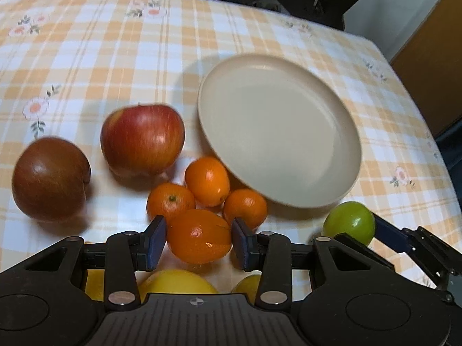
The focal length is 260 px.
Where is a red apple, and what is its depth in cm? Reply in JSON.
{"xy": [142, 138], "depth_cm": 17.8}
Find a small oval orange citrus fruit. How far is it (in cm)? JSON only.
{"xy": [246, 203], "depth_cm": 19.3}
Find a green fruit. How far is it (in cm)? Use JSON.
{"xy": [351, 217], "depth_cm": 16.8}
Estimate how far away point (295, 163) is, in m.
0.25
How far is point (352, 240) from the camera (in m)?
0.15
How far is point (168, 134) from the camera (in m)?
0.19
